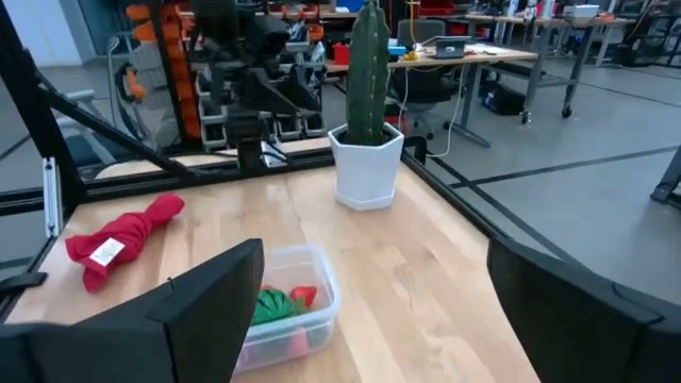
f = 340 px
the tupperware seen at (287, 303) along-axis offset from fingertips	24.6 centimetres
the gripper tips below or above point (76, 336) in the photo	above
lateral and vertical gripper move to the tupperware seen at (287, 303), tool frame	left: 7.6 centimetres / down: 21.5 centimetres
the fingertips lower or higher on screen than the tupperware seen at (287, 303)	higher
